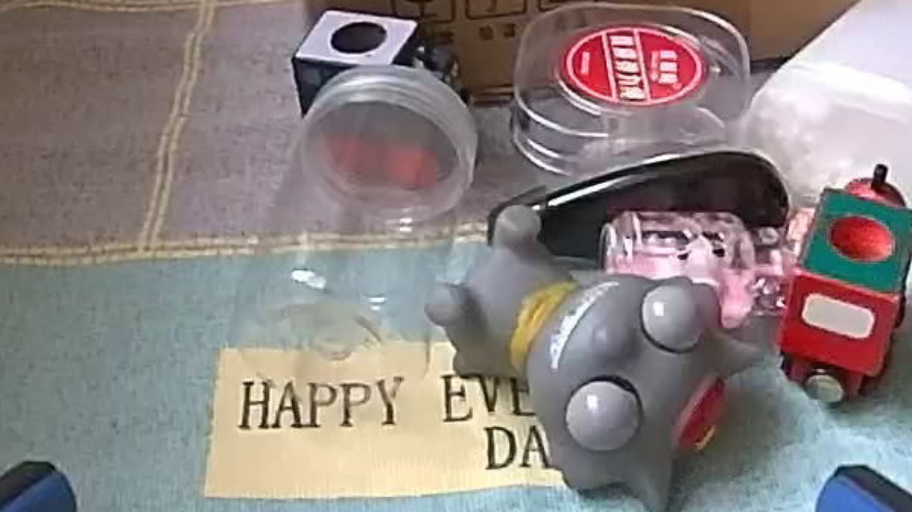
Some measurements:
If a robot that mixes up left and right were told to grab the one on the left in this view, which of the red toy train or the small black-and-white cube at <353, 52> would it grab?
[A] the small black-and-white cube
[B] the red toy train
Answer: B
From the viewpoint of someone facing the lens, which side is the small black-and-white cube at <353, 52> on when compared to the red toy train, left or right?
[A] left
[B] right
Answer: B
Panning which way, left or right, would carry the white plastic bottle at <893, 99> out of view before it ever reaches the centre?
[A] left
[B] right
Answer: A
